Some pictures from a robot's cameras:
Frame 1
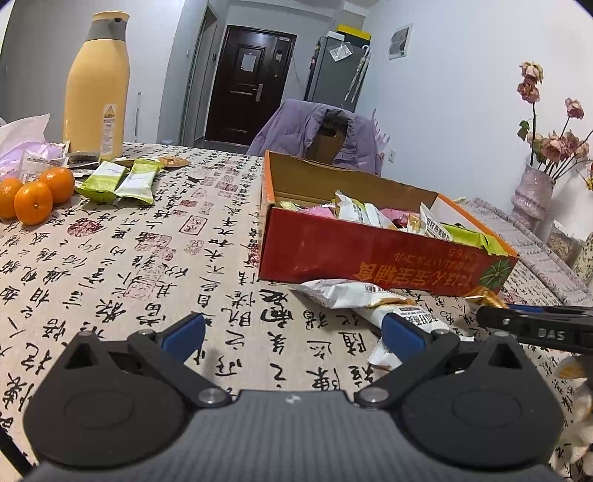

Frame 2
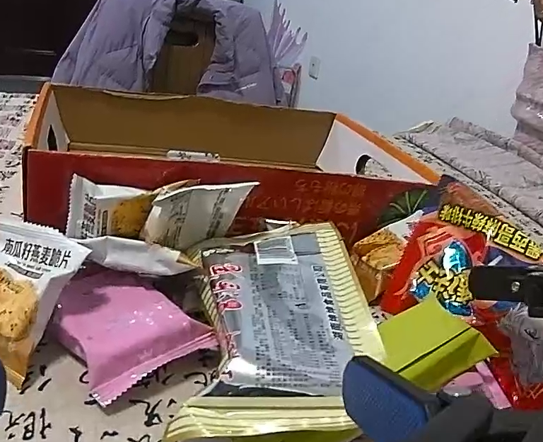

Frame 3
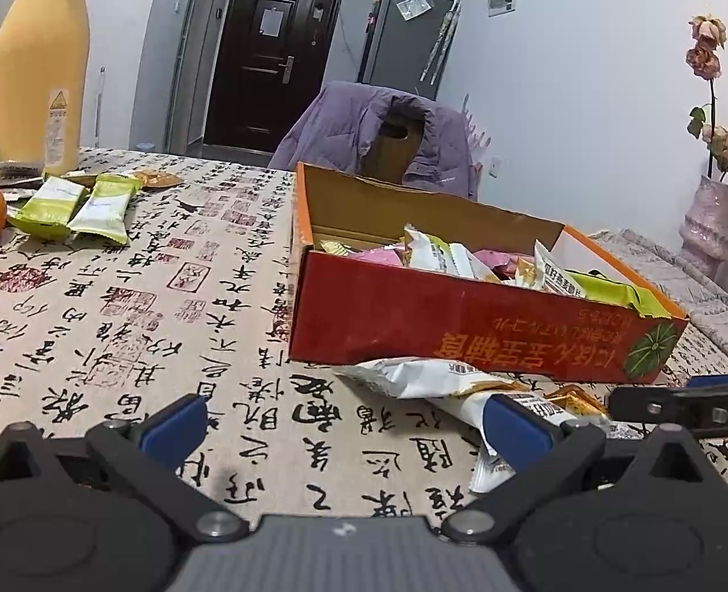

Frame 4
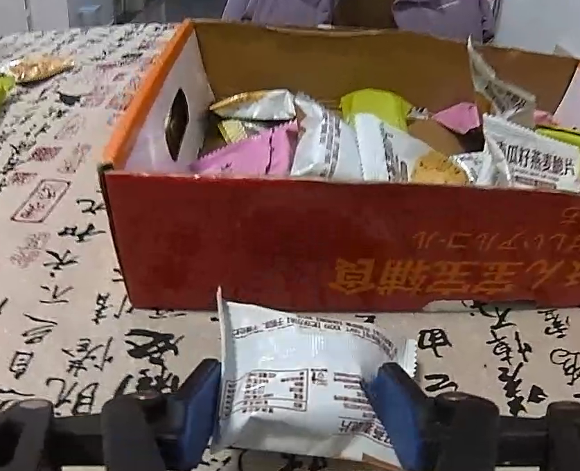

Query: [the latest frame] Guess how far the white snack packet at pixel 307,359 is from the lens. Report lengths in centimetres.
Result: 15.4
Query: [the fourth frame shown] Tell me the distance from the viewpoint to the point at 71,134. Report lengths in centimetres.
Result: 35.6
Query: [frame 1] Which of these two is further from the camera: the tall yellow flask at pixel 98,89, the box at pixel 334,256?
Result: tall yellow flask
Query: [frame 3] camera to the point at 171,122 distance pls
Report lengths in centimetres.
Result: 323.7
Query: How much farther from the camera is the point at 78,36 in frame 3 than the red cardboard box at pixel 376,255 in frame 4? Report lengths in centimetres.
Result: 16.8
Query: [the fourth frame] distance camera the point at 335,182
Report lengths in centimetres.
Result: 18.1
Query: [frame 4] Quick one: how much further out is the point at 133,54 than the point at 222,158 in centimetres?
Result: 24.0
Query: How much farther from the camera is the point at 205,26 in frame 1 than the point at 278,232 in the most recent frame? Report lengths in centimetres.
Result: 257.8
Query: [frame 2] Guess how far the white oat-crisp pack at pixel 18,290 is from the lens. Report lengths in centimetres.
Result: 23.5
